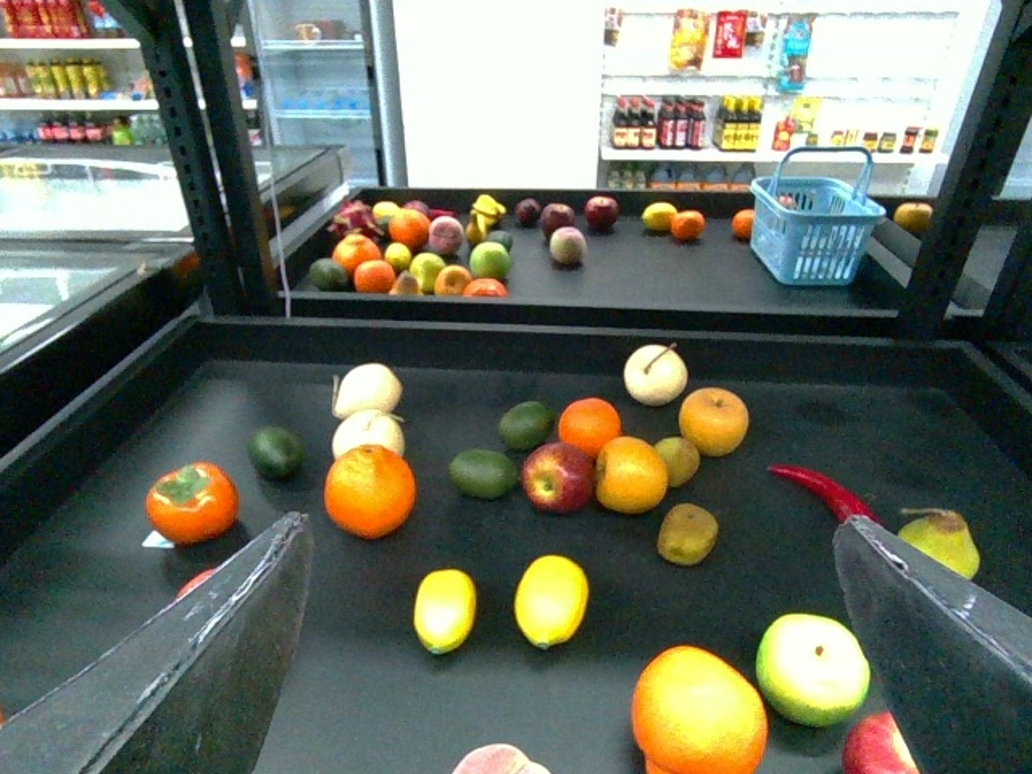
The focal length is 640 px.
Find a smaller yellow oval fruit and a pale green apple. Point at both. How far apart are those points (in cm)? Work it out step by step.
Smaller yellow oval fruit: pixel (447, 610), depth ≈ 57.3 cm
Pale green apple: pixel (815, 668), depth ≈ 50.1 cm
Gap across the image ≈ 29.7 cm
Depth gap = 57.3 − 50.1 = 7.2 cm
Distance = √(gap across the image² + depth gap²) = √(29.7² + 7.2²) = 30.6 cm
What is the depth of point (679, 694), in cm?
46.0
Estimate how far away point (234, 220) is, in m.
0.98
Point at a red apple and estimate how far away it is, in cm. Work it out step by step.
Position in the image: (560, 478)
Opposite edges: (521, 478), (594, 478)
Size in the image = 594 − 521 = 73 px
Physical size ≈ 8.1 cm
Depth = focal length × physical size / size in the image = 640 × 8.1 / 73 = 71.0 cm
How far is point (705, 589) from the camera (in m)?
0.64
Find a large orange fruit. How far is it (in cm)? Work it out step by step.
Position in the image: (697, 713)
Opposite edges: (631, 709), (765, 709)
Size in the image = 765 − 631 = 134 px
Physical size ≈ 9.6 cm
Depth = focal length × physical size / size in the image = 640 × 9.6 / 134 = 45.9 cm
